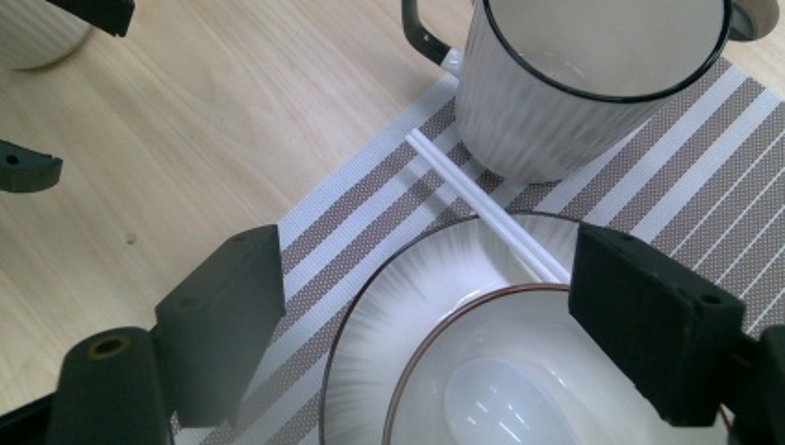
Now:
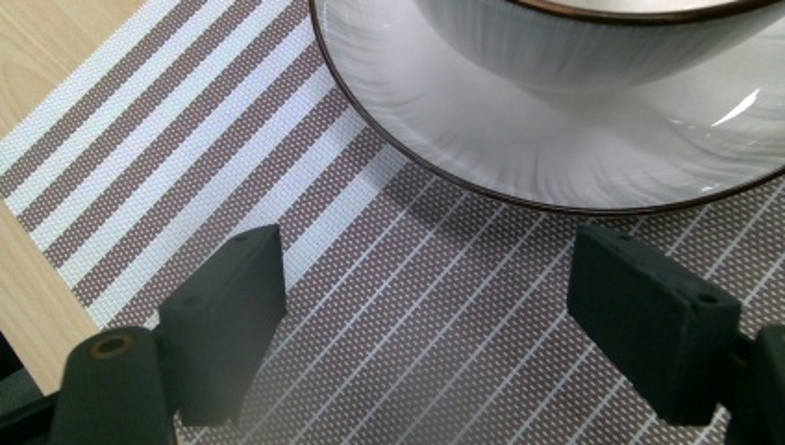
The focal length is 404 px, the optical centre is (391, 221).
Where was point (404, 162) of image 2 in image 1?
out of view
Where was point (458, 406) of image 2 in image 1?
out of view
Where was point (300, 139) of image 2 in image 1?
out of view
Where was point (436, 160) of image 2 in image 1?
out of view
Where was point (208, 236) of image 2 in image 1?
out of view
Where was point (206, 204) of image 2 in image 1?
out of view
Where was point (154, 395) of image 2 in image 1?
on the gripper
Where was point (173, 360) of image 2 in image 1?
on the gripper
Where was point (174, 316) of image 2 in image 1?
on the gripper
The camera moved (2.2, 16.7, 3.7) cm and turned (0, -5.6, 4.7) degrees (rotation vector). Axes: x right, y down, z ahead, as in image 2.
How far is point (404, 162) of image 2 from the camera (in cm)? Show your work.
In image 1: out of view, so can't triangulate
Depth ≈ 15.3 cm
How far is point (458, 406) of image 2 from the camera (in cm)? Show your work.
In image 1: out of view, so can't triangulate
Depth ≈ 13.2 cm
